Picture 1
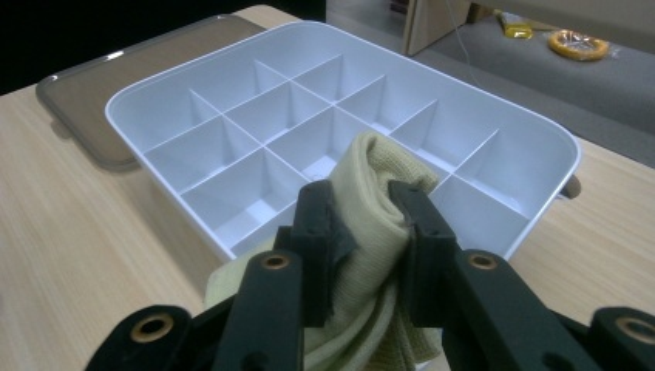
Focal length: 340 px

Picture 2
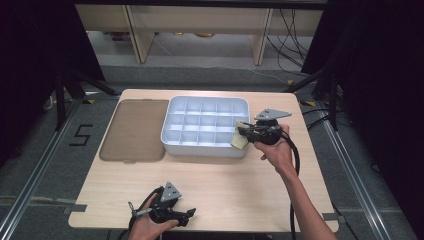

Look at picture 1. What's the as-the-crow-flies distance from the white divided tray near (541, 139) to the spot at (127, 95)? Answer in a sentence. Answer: The direct distance between the white divided tray near (541, 139) and the spot at (127, 95) works out to 34.0 centimeters.
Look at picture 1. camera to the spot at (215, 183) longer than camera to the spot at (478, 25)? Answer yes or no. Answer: No.
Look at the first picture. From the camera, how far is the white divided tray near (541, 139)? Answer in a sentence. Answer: The distance from the camera to the white divided tray near (541, 139) is 25.8 centimeters.
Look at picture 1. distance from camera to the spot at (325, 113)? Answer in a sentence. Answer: The distance from the camera to the spot at (325, 113) is 30.4 centimeters.
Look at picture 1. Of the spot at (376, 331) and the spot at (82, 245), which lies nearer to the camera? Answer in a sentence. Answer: Between the spot at (376, 331) and the spot at (82, 245), the lens is nearest to the spot at (376, 331).
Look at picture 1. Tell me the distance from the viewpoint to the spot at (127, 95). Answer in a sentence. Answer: The distance from the camera to the spot at (127, 95) comes out to 28.4 centimeters.
